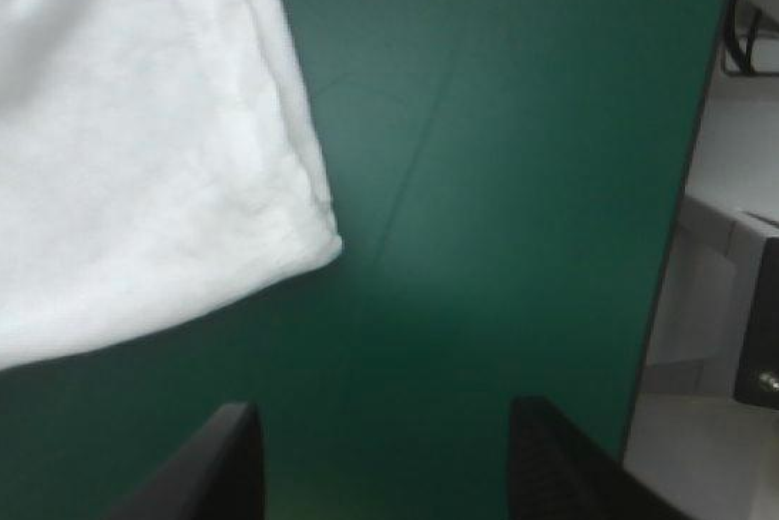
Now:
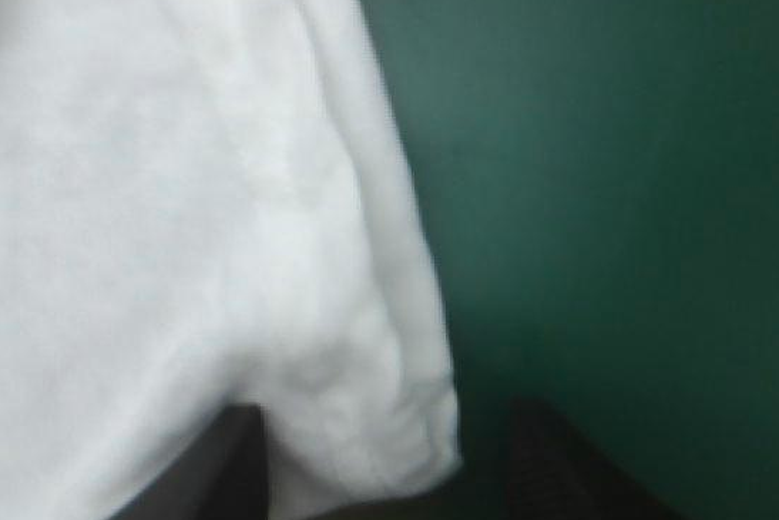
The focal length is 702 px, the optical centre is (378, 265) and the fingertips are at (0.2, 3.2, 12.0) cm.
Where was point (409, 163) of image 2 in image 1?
[306, 86]
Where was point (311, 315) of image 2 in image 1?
[255, 158]
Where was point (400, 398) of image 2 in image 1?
[310, 200]
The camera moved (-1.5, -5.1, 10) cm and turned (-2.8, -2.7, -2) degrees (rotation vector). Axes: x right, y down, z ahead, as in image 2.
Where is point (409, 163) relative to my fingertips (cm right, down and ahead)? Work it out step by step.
Match in image 1: (306, 86)
Lens distortion: small
Without the rotation = (306, 86) rotated by (2.8, 2.7, 2) degrees = (345, 48)
Disparity in y = 48 − 163 = -115 px
Pixels from centre = 48 − 265 = -217 px
Depth = (focal length × move down − pixels from centre × move ahead) ÷ disparity = (702 × (-5.1) − (-217) × 10) ÷ (-115) = (-3580.2 − (-2170)) ÷ (-115) = -1410.2 ÷ (-115) = 12.3 cm
Right of the camera = (x − centre x) × depth ÷ focal length = (409 − 378) × 12.3 ÷ 702 = 0.5 cm
Down from the camera = (y − centre y) × depth ÷ focal length = (163 − 265) × 12.3 ÷ 702 = -1.8 cm
Offset = (right, down, depth) − fingertips = (0.5, -1.8, 12.3) − (0.2, 3.2, 12.0) = (0.3, -5.0, 0.3) cm
Would closing now pinch that exact spot? no
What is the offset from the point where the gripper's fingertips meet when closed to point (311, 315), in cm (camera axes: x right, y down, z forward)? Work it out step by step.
Match in image 1: (255, 158)
Lens distortion: small
Without the rotation = (255, 158) rotated by (2.8, 2.7, 2) degrees = (292, 120)
Disparity in y = 120 − 315 = -195 px
Pixels from centre = 120 − 265 = -145 px
Depth = (focal length × move down − pixels from centre × move ahead) ÷ disparity = (702 × (-5.1) − (-145) × 10) ÷ (-195) = (-3580.2 − (-1450)) ÷ (-195) = -2130.2 ÷ (-195) = 10.9 cm
Right of the camera = (x − centre x) × depth ÷ focal length = (311 − 378) × 10.9 ÷ 702 = -1.0 cm
Down from the camera = (y − centre y) × depth ÷ focal length = (315 − 265) × 10.9 ÷ 702 = 0.8 cm
Offset = (right, down, depth) − fingertips = (-1.0, 0.8, 10.9) − (0.2, 3.2, 12.0) = (-1.2, -2.4, -1.1) cm
Would closing now pinch that exact spot? no
